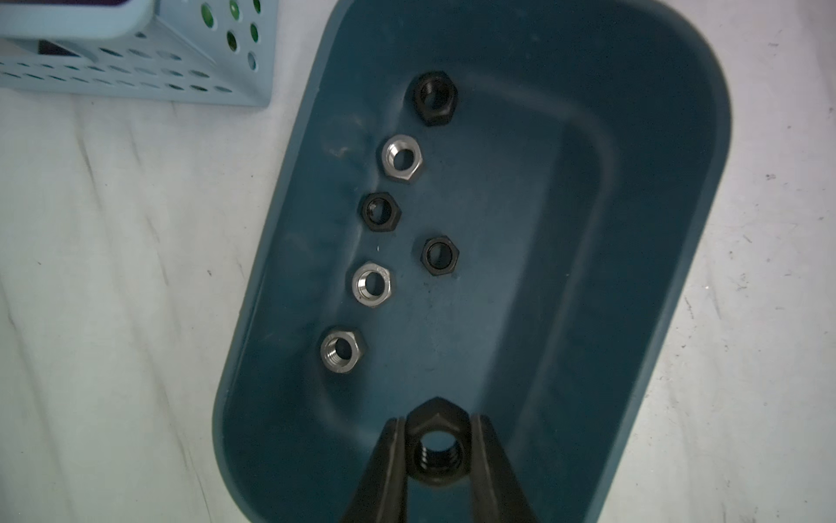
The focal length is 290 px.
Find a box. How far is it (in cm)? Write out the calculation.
Location: (678, 227)
Edge pixels: (269, 207), (669, 325)
Apparent span = √((669 - 269)² + (325 - 207)²) = 417 px
Physical span ≈ 16.7 cm
Depth = focal length · physical span / apparent span = 290 · 16.7 / 417 = 11.6 cm
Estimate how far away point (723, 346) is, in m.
0.173
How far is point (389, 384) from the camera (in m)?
0.180
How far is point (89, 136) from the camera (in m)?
0.186
